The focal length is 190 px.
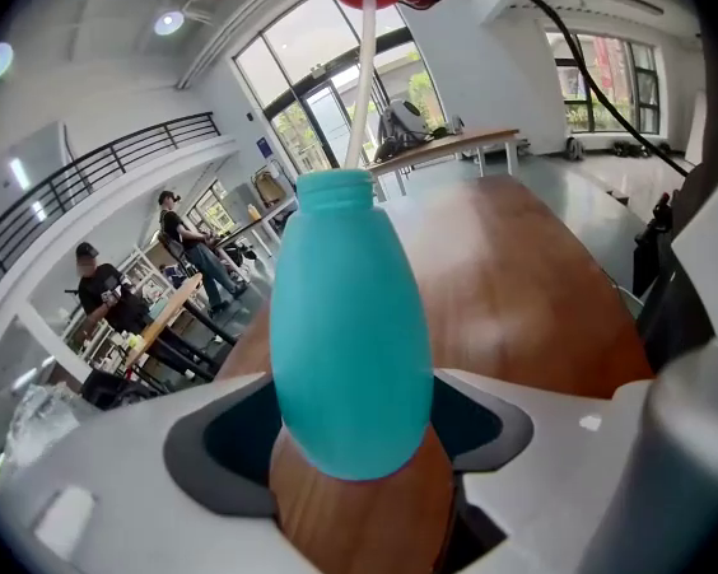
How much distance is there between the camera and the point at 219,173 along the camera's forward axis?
4.006 m

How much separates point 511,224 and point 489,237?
2.09 inches

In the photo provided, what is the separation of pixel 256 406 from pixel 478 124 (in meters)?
4.186

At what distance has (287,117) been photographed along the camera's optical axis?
3104 millimetres

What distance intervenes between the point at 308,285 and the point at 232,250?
3.558 meters

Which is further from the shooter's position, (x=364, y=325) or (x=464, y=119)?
(x=464, y=119)

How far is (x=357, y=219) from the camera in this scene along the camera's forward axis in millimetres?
80

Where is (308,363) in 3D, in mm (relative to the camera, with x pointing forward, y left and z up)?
(78, 21, -33)

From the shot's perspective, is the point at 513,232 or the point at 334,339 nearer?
the point at 334,339

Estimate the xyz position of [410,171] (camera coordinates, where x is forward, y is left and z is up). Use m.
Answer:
(3.534, -1.075, 2.392)

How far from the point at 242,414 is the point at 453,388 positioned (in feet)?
0.321

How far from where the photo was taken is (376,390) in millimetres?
78

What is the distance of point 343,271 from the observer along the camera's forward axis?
76 mm

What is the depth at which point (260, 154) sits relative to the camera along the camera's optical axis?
11.620 feet

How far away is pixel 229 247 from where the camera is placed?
2.835 m

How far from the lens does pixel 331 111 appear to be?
2959mm

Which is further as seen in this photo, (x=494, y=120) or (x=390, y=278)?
(x=494, y=120)

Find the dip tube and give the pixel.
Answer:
[363,88]
